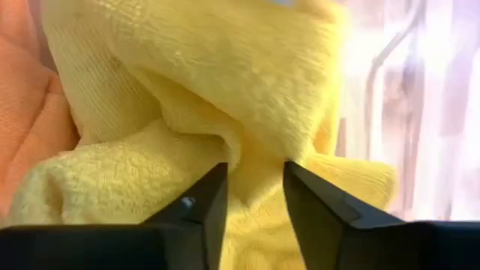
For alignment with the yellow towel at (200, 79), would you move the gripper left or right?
left
